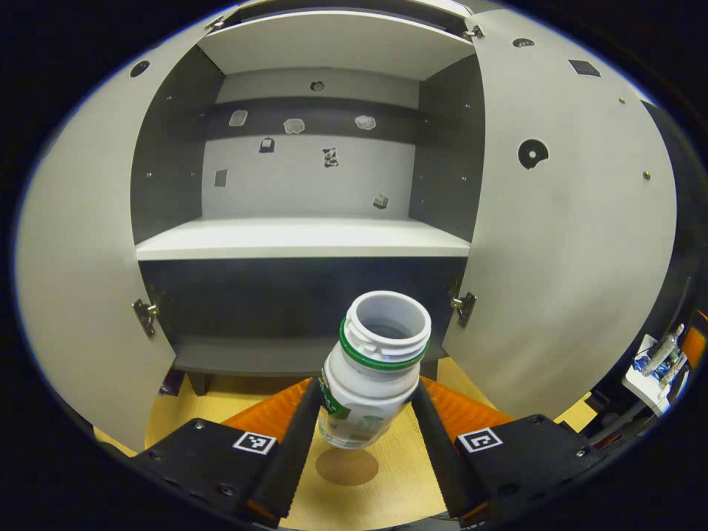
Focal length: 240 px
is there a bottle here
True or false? True
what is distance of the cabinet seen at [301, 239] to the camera Approximately 26.9 cm
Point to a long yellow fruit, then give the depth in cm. Not visible
